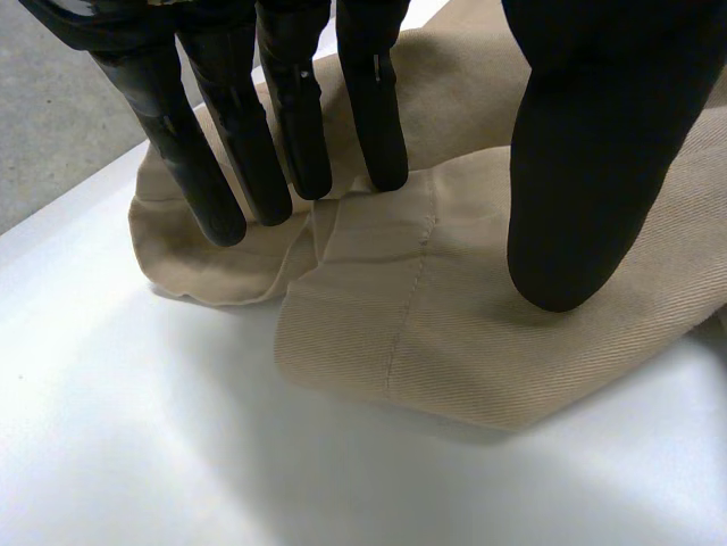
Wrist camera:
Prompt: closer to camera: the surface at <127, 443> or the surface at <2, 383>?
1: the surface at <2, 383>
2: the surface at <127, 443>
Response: 2

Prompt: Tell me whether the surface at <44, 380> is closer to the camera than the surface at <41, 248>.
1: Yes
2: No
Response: 1

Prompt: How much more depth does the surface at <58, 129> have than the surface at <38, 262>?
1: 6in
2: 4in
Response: 1

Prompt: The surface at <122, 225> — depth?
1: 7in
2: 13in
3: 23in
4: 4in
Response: 2

